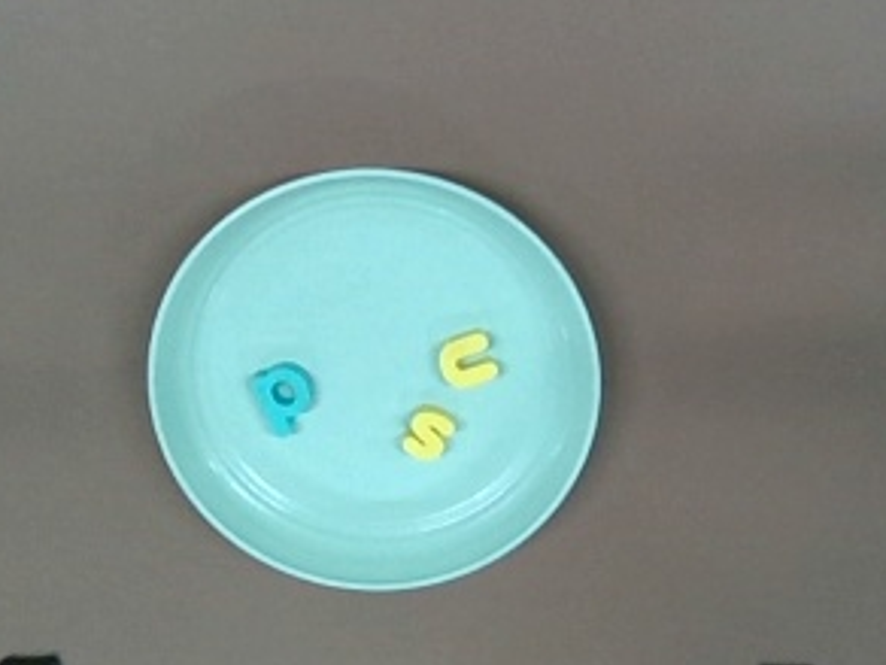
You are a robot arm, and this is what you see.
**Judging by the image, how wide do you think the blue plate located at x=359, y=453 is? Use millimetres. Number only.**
196

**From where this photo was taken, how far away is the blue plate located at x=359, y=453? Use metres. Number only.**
0.545

